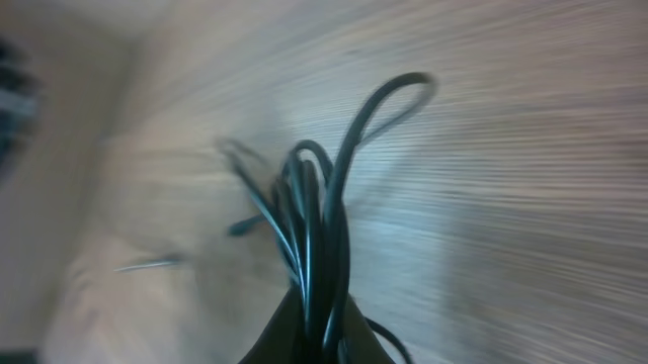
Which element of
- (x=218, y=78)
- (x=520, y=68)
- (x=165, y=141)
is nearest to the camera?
(x=520, y=68)

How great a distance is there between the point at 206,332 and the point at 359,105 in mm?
260

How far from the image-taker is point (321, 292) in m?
0.078

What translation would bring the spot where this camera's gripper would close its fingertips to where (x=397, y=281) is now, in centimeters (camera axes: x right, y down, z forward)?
(4.7, 2.6, 10.3)

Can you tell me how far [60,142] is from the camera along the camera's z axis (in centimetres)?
77.4

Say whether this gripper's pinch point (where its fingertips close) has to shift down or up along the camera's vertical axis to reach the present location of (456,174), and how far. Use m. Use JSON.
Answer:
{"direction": "up", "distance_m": 0.039}

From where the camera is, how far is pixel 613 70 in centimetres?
15.0

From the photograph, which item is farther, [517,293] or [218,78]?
[218,78]

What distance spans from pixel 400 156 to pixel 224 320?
22.2 centimetres

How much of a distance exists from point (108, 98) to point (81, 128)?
0.335ft

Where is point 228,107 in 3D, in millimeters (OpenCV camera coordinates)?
(-112, -90, 399)

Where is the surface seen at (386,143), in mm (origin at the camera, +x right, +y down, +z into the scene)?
(45, -26, 228)

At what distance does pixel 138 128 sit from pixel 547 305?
688mm

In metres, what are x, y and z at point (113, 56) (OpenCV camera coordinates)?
(-0.535, -0.324, 0.841)

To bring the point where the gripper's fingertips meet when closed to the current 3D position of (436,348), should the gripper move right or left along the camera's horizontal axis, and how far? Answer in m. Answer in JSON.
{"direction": "right", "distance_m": 0.062}

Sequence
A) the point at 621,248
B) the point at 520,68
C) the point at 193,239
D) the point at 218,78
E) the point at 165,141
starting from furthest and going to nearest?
the point at 165,141
the point at 218,78
the point at 193,239
the point at 520,68
the point at 621,248

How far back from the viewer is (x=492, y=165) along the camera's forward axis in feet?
0.578

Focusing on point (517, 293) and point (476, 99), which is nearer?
point (517, 293)

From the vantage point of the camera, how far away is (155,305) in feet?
1.333

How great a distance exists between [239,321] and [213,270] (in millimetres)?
69

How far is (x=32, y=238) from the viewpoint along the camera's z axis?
744mm

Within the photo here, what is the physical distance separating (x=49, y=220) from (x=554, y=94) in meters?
0.974

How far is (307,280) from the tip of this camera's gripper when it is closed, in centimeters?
1.9

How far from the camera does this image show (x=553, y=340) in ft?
0.465

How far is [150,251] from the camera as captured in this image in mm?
456

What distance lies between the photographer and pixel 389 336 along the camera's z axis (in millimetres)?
193
